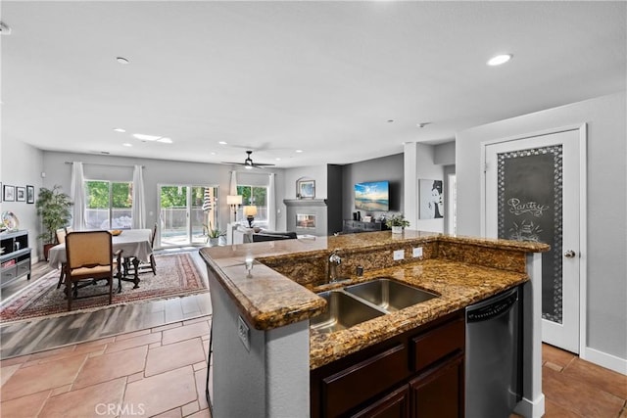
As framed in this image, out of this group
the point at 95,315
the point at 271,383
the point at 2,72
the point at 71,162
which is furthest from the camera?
the point at 71,162

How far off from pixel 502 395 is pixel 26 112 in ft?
18.7

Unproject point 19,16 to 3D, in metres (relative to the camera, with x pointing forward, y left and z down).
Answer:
(1.66, 1.82, -1.19)

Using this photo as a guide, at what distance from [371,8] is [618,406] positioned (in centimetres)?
315

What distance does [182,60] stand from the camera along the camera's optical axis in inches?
85.0

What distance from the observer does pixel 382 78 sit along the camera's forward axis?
2479mm

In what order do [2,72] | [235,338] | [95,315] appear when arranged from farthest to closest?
1. [95,315]
2. [2,72]
3. [235,338]

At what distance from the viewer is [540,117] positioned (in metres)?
2.72

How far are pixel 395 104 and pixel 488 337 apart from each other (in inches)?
100

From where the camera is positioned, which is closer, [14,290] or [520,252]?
[520,252]

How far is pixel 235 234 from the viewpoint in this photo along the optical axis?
6.01 m

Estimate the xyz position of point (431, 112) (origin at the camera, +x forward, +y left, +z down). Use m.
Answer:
(3.39, -1.49, -1.23)

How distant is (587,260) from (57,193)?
30.5 feet

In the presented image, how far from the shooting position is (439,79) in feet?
8.17

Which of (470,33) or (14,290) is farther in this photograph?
(14,290)

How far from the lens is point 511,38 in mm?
1836

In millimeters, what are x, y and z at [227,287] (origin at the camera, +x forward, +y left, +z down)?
(1007, 322, 295)

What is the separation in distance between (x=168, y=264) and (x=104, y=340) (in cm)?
309

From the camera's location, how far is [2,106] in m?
3.24

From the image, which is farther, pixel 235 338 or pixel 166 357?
pixel 166 357

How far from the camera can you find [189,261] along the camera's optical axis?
5.87m

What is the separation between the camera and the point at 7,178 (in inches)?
183

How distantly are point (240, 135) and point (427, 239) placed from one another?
3.63 meters
